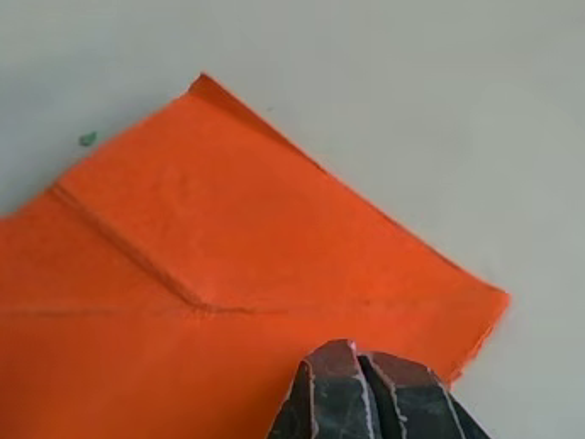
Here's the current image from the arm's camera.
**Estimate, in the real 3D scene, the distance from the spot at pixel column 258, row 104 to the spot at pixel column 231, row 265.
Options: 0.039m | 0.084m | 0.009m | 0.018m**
0.039m

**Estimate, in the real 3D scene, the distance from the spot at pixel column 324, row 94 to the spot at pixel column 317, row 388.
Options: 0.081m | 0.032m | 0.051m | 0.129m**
0.081m

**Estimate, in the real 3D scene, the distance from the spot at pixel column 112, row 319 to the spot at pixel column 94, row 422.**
0.017m

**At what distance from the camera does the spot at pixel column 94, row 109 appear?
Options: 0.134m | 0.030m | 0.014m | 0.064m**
0.134m

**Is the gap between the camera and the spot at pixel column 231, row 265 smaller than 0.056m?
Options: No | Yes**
No

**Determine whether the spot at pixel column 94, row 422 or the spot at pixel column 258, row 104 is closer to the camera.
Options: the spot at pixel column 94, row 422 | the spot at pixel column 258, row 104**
the spot at pixel column 94, row 422

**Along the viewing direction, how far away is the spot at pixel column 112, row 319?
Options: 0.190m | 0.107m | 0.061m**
0.107m

